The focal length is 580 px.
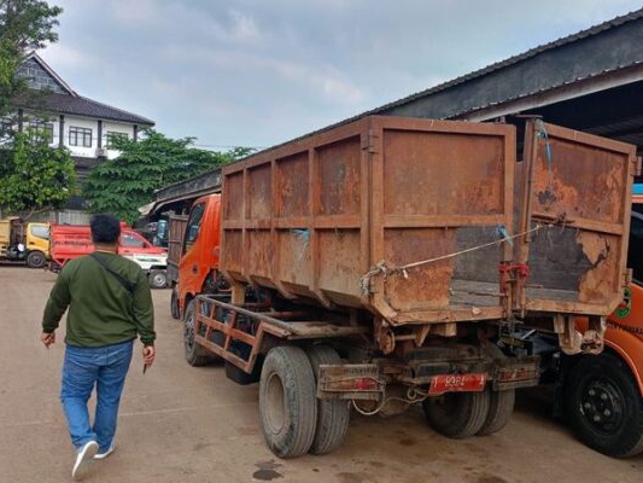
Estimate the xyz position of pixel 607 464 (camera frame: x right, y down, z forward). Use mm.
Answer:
(2328, 1812, 4692)

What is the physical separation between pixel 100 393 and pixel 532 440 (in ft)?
12.2

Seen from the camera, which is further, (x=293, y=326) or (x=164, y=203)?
(x=164, y=203)

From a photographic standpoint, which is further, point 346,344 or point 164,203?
point 164,203

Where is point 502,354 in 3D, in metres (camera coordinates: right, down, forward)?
(1.51, 0.94, 4.84)

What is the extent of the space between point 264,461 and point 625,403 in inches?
116

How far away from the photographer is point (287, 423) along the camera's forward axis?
4474 millimetres

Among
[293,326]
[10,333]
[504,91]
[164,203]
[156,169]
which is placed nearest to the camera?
[293,326]

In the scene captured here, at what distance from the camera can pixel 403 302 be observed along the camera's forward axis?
378 centimetres

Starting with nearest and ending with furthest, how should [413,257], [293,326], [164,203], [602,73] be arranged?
[413,257], [293,326], [602,73], [164,203]

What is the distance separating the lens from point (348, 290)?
13.1 ft

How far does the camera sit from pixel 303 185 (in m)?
4.74

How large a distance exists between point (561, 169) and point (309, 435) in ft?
8.96

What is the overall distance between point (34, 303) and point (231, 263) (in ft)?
29.5

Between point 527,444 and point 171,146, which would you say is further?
point 171,146

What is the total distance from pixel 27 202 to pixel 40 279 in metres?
9.65

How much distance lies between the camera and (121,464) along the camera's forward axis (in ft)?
14.4

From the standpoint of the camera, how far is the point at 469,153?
4.02 meters

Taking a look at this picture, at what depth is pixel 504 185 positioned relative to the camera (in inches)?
159

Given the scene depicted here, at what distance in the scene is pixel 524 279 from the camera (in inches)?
154

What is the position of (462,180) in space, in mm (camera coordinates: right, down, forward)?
(975, -421, 4008)

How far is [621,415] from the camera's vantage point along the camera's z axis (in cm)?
474

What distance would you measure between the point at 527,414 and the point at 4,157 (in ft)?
91.9
